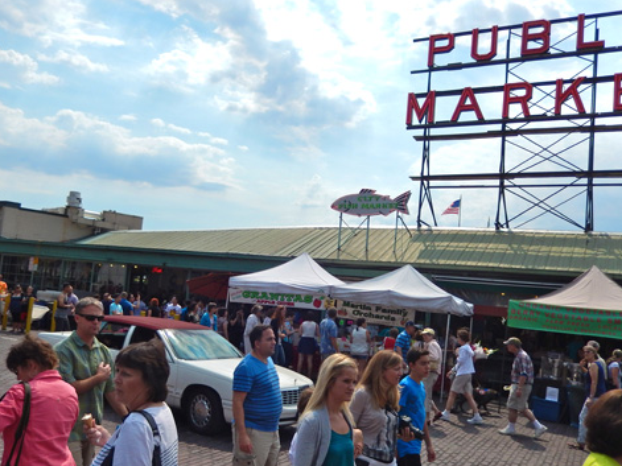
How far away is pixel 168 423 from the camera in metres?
2.43

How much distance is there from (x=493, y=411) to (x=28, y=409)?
12.3m

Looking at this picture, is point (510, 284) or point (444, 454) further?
point (510, 284)

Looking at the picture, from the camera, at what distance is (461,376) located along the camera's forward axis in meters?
11.5

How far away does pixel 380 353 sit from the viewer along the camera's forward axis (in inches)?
165

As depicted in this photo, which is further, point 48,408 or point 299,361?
point 299,361

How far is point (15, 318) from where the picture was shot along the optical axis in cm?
1841

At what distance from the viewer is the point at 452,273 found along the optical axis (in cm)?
1819

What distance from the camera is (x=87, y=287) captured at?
27.2m

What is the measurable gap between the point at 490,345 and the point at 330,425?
1558 centimetres

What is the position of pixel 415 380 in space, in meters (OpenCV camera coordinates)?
(0.89, 1.27, 4.85)

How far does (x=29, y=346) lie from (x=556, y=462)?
8266 millimetres

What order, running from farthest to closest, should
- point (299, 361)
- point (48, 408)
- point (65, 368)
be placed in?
1. point (299, 361)
2. point (65, 368)
3. point (48, 408)

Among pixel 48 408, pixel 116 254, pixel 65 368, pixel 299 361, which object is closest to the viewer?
pixel 48 408

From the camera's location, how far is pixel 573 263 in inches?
688

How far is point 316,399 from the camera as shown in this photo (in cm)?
334

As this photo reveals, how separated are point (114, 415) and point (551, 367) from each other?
10.2m

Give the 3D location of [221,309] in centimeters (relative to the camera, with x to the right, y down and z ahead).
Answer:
(-310, 265, 1937)

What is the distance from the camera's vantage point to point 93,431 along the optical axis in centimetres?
269

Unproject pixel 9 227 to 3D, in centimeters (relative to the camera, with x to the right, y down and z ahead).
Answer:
(-1668, -29, 3074)

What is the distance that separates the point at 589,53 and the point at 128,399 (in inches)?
891

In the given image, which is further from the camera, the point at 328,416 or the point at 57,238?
the point at 57,238

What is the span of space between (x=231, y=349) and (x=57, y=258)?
69.8ft
